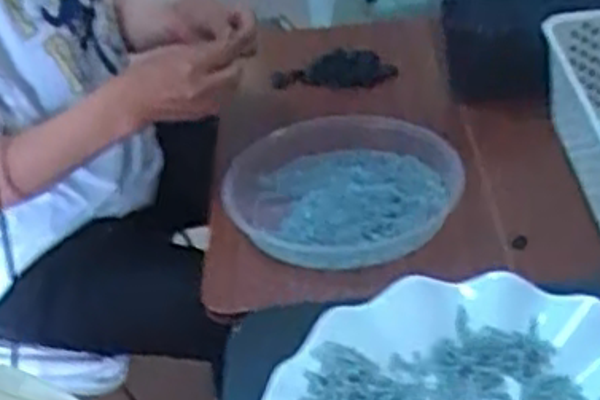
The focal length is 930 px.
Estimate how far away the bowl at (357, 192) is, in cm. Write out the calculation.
Edge pixels: (220, 195), (465, 181)
Real size ≈ 24.9 cm
Apparent size = √((465 − 220)² + (195 − 181)²) = 245 px
Depth = focal length × real size ÷ apparent size = 930 × 24.9 ÷ 245 = 94.5 cm
